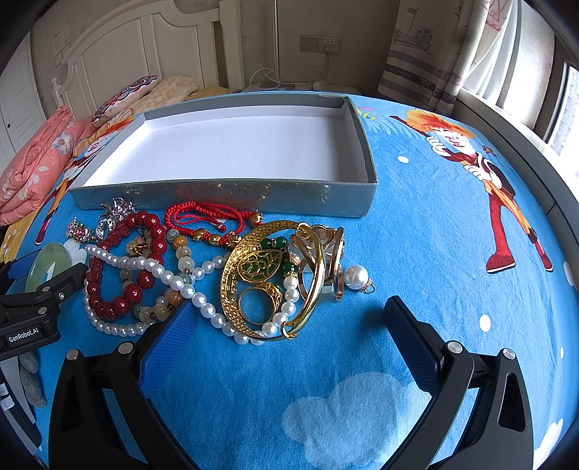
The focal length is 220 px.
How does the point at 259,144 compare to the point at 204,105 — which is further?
the point at 204,105

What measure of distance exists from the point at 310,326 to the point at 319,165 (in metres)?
0.130

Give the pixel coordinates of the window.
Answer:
(564,105)

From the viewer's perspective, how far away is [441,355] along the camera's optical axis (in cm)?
5.8

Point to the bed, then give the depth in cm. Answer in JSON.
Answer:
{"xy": [415, 224], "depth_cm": 14.8}

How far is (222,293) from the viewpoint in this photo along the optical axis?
0.358ft

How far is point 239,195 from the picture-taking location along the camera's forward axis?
13.8cm

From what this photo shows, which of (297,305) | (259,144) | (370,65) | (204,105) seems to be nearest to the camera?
(297,305)

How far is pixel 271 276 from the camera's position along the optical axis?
117 millimetres

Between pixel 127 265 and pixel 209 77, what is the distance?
1.098m

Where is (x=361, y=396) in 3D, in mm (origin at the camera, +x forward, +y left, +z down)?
(85, -34, 77)

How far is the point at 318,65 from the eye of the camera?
0.777 meters

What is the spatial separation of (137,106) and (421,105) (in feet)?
3.382

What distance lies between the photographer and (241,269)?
11.8cm

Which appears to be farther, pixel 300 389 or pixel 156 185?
pixel 156 185

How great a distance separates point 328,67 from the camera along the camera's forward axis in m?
0.777

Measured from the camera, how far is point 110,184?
134mm

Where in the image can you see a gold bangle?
[267, 282]

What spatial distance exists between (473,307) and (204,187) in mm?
196

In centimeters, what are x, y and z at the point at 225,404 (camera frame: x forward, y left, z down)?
(8.4, 3.2, 8.1)
